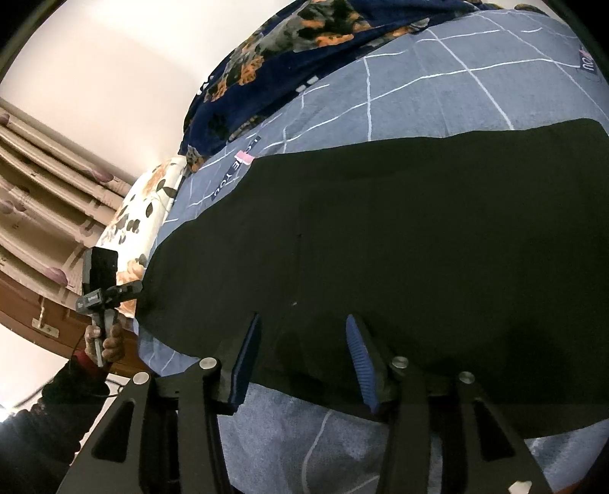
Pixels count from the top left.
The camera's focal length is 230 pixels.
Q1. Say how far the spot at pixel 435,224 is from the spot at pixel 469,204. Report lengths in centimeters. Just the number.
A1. 2.4

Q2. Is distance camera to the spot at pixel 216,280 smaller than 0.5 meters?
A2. Yes.

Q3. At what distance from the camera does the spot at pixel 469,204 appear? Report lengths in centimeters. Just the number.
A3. 10.3

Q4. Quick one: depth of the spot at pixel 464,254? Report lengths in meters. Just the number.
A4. 0.098

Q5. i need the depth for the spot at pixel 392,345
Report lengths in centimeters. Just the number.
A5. 10.6

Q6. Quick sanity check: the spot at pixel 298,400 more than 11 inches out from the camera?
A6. No.

